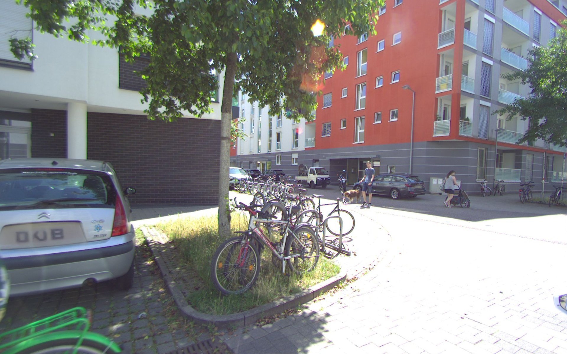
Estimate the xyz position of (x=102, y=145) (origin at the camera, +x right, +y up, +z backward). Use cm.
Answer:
(-619, 110, -982)

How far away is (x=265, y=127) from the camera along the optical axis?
4056 centimetres

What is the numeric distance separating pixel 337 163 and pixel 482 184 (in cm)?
1287

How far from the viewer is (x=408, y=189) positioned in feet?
53.5

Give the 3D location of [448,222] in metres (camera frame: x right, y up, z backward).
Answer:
(4.80, -1.23, -8.56)

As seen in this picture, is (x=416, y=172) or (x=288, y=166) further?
(x=288, y=166)

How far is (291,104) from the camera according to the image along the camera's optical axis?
406 centimetres

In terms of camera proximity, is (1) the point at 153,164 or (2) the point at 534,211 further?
(2) the point at 534,211

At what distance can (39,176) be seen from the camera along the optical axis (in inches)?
51.0

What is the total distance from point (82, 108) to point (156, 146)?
2.38 meters

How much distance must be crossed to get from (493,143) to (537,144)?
24.7ft

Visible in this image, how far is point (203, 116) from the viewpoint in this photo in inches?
412

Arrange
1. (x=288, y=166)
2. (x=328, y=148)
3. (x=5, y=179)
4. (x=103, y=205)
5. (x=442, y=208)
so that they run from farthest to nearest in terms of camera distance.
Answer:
(x=288, y=166)
(x=328, y=148)
(x=442, y=208)
(x=103, y=205)
(x=5, y=179)

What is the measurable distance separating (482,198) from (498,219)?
27.7 ft

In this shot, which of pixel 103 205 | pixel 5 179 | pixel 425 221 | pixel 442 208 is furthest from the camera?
pixel 442 208

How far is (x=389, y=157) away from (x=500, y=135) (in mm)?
8478

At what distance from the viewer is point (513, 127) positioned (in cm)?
2425

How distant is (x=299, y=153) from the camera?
3343 centimetres

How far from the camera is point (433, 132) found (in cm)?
1965

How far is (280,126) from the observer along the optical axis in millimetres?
37083

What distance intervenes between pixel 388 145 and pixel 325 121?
28.0 feet

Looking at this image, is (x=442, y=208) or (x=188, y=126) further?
(x=442, y=208)

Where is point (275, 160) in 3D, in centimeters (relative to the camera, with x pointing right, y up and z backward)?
(-131, 231, -3857)
